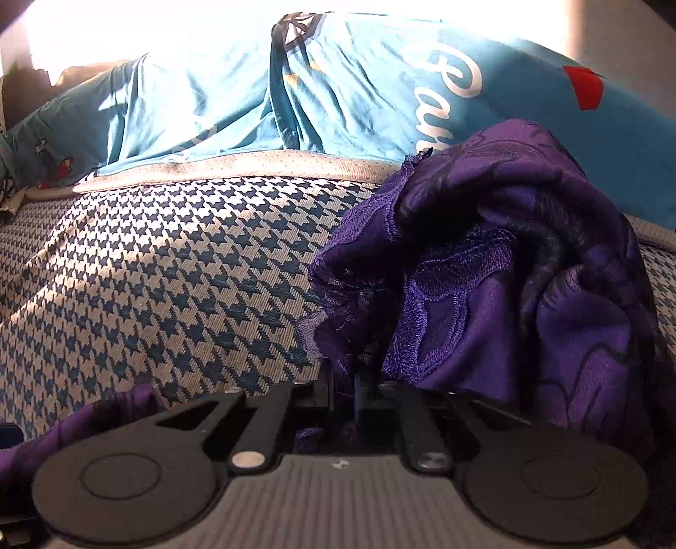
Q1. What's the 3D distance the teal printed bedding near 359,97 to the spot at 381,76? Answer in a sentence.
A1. Taking depth into account, the teal printed bedding near 359,97 and the spot at 381,76 are 3.3 cm apart.

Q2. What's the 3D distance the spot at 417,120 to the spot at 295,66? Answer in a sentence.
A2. Taking depth into account, the spot at 417,120 and the spot at 295,66 are 14.0 cm apart.

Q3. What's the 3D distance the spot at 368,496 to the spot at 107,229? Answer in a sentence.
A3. Taking depth into account, the spot at 368,496 and the spot at 107,229 are 36.9 cm apart.

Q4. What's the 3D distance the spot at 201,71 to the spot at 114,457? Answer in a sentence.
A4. Taking depth into account, the spot at 201,71 and the spot at 114,457 are 39.5 cm apart.

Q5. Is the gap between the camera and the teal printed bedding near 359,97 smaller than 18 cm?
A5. No.

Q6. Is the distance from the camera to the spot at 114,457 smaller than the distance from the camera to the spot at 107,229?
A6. Yes.

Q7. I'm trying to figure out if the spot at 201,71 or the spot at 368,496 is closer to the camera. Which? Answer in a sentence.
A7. Between the spot at 368,496 and the spot at 201,71, the nearer to the camera turns out to be the spot at 368,496.

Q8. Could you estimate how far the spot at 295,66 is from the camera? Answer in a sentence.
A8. Seen from the camera, the spot at 295,66 lies at a depth of 26.6 cm.

